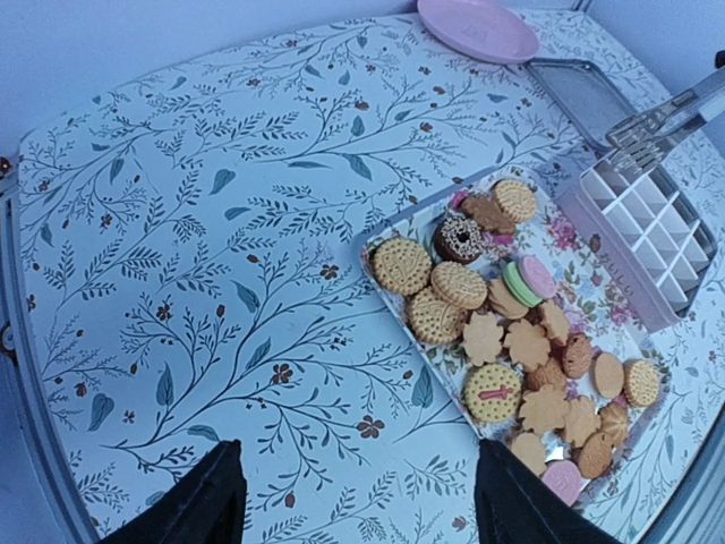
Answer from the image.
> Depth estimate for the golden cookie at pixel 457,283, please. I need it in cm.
29.5 cm, roughly.
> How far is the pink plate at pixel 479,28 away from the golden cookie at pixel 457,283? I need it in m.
Straight line: 0.457 m.
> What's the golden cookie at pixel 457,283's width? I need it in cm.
That'd be about 4.7 cm.
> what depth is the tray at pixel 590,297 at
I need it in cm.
Around 33.3 cm.
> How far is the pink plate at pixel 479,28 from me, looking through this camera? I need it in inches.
Somewhere near 20.1 in.
